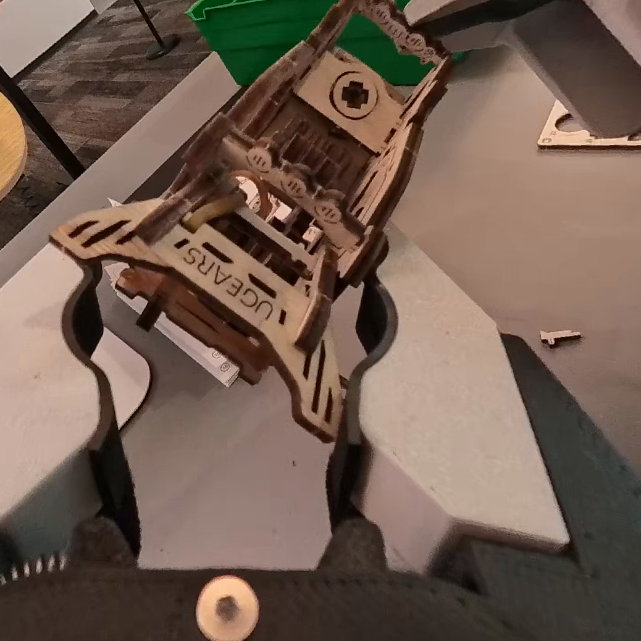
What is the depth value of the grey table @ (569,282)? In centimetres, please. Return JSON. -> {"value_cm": 28.9}
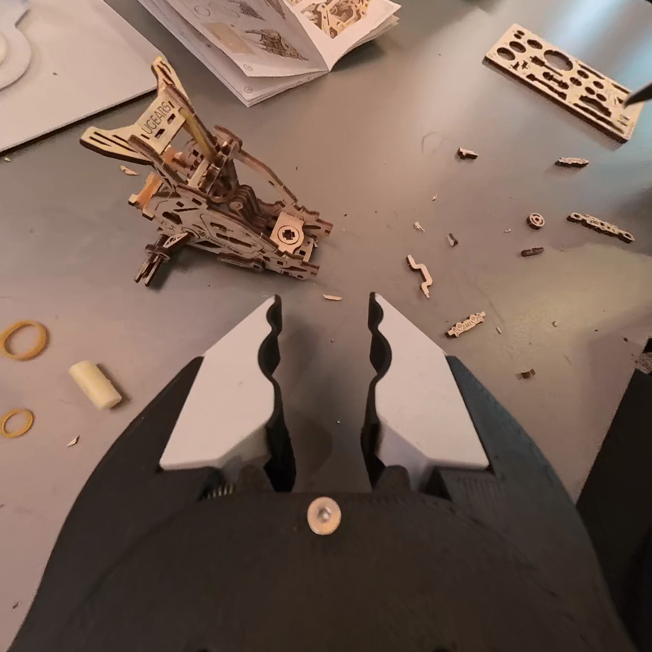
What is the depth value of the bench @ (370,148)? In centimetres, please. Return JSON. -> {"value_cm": 22.1}
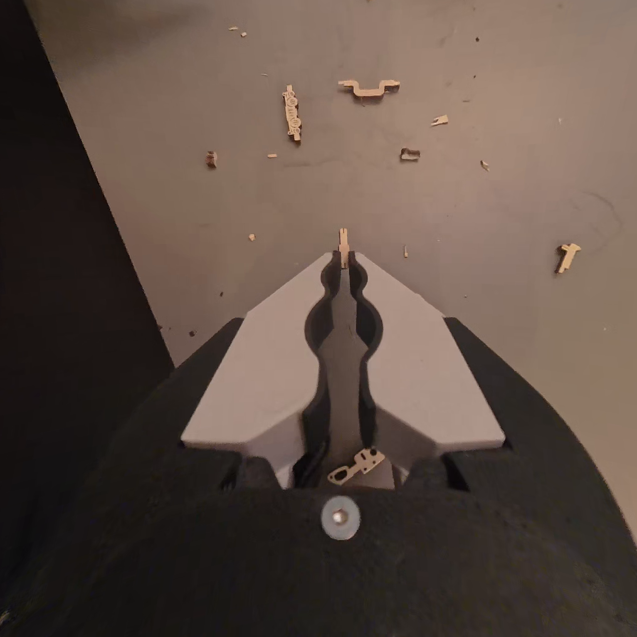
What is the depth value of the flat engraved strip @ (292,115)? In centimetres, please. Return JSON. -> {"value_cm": 16.7}
